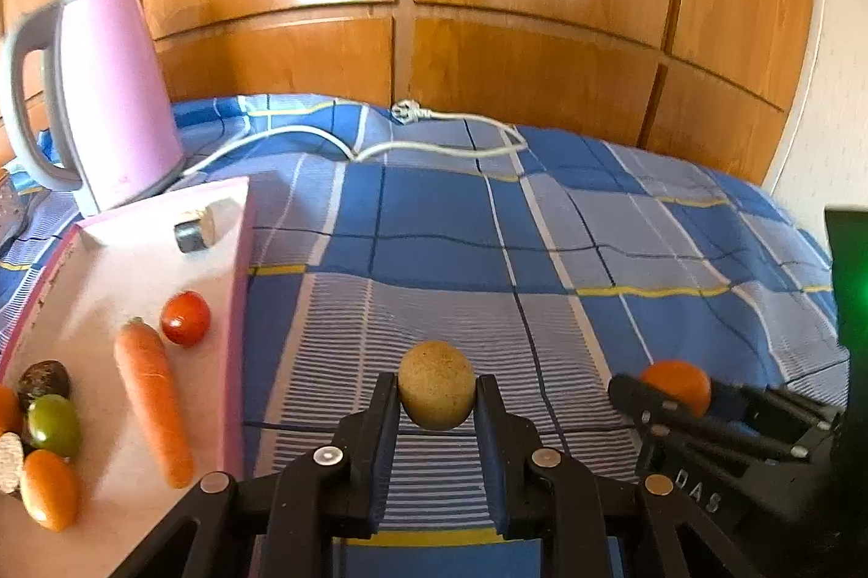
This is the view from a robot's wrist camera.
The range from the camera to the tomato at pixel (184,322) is 16.5 centimeters.
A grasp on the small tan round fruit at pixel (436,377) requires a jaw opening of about 2.2 centimeters.
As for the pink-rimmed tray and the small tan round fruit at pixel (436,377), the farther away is the pink-rimmed tray.
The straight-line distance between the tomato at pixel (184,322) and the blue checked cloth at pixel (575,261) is 26.2 centimeters.
